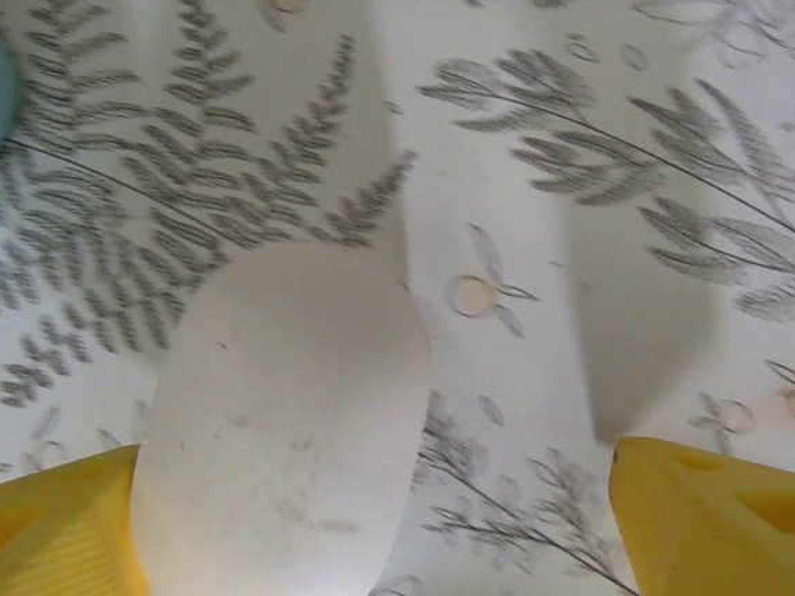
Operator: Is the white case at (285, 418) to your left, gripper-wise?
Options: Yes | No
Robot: Yes
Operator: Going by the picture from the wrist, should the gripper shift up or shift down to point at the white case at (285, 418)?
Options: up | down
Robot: up
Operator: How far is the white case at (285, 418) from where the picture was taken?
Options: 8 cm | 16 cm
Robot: 8 cm
